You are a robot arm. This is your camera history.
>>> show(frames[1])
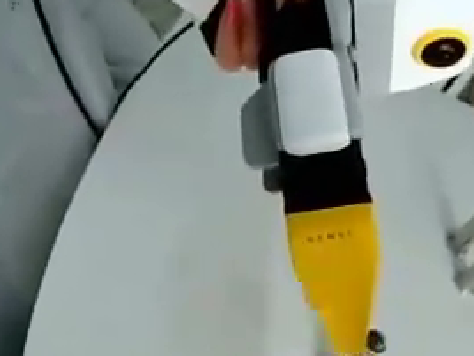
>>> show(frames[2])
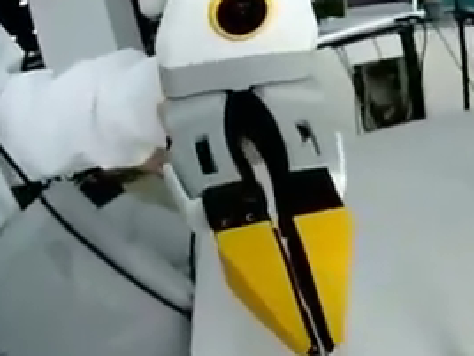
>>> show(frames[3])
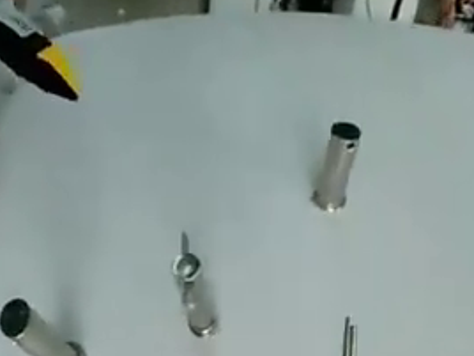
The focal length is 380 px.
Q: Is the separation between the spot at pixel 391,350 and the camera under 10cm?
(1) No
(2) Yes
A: 1
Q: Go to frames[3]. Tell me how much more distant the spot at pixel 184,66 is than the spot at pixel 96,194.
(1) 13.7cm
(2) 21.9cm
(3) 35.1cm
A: 1
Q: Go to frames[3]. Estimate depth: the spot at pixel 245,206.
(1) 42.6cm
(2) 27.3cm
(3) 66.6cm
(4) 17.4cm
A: 2
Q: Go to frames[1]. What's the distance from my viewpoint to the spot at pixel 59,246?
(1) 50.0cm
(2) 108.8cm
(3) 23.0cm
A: 3
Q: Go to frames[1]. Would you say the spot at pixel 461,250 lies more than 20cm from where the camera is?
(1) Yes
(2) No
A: 1
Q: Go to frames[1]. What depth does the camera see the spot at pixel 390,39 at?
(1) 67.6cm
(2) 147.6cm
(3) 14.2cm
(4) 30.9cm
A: 3
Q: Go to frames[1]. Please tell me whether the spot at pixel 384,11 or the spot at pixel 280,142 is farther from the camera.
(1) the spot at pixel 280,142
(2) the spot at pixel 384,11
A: 2
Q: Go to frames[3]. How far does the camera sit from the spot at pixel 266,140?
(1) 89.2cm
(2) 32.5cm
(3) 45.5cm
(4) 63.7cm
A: 2
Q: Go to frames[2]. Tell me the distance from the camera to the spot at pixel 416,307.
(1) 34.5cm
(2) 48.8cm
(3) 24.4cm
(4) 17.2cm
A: 3
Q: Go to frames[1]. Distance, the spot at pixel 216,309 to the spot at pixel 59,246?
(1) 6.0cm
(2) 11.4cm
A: 2
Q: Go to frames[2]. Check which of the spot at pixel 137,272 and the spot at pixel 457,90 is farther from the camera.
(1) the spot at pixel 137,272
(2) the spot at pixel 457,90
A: 2
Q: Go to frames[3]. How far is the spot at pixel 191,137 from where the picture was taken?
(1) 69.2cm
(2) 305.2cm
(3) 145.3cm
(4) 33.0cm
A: 4
